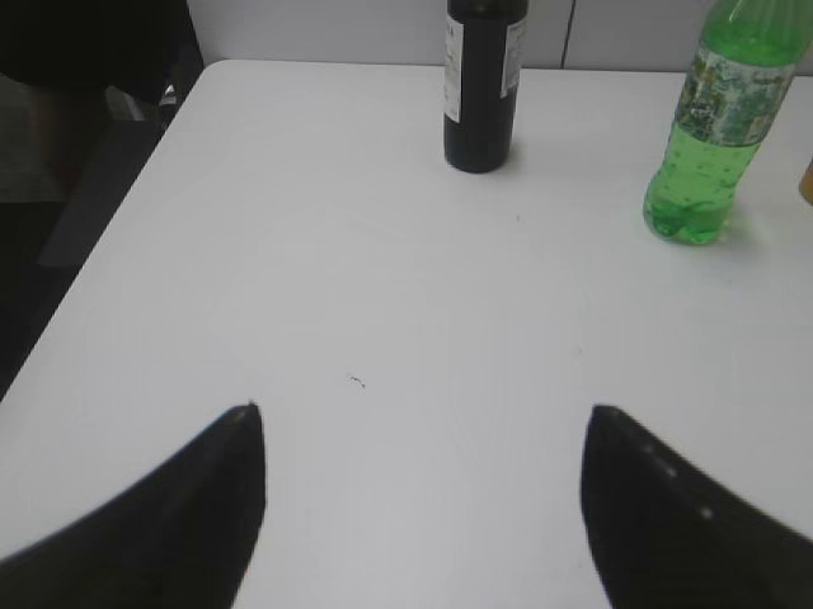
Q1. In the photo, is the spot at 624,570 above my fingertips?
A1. no

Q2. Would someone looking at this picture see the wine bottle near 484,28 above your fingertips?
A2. yes

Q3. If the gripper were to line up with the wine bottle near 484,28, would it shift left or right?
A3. right

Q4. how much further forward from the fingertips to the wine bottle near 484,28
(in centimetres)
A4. 36.7cm

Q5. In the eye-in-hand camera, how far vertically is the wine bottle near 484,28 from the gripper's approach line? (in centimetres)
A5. 8.8cm up

